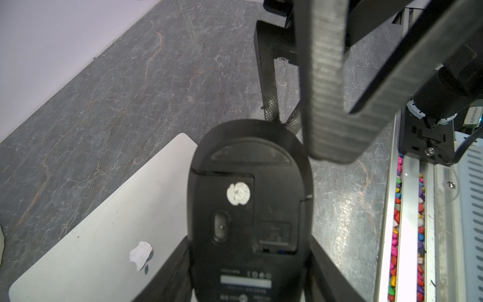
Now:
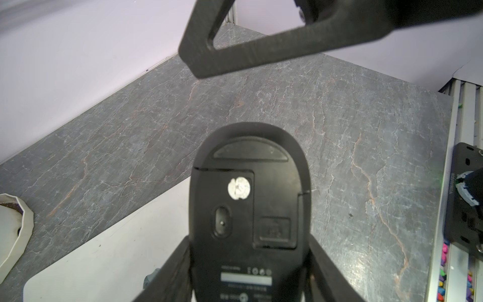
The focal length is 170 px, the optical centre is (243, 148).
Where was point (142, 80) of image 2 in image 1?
[90, 68]
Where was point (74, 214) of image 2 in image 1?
[45, 216]
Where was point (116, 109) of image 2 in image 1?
[67, 105]
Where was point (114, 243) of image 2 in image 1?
[93, 232]
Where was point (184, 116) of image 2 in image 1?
[143, 97]
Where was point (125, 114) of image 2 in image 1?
[78, 108]
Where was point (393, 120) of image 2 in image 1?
[349, 57]
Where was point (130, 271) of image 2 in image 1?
[115, 252]
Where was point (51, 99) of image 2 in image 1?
out of view
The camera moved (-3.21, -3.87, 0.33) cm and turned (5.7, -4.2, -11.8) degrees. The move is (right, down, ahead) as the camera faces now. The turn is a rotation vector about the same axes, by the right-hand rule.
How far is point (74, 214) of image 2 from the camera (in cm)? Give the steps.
Same point in image 1: (45, 216)
Lens distortion: small
With the camera's turn undone = (45, 216) rotated by (-5.7, 4.2, 11.8) degrees = (56, 190)
Parallax in y = 190 − 214 = -24 px
Pixels from centre = 190 − 148 = 42 px
Depth = (focal length × move down − pixels from centre × move ahead) ÷ parallax = (170 × (-3.87) − 42 × 0.33) ÷ (-24) = (-657.9 − 13.86) ÷ (-24) = -671.76 ÷ (-24) = 28.0 cm
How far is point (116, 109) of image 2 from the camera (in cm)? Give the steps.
Same point in image 1: (67, 105)
Lens distortion: small
With the camera's turn undone = (67, 105) rotated by (-5.7, 4.2, 11.8) degrees = (105, 94)
Parallax in y = 94 − 109 = -15 px
Pixels from centre = 94 − 148 = -54 px
Depth = (focal length × move down − pixels from centre × move ahead) ÷ parallax = (170 × (-3.87) − (-54) × 0.33) ÷ (-15) = (-657.9 − (-17.82)) ÷ (-15) = -640.08 ÷ (-15) = 42.7 cm
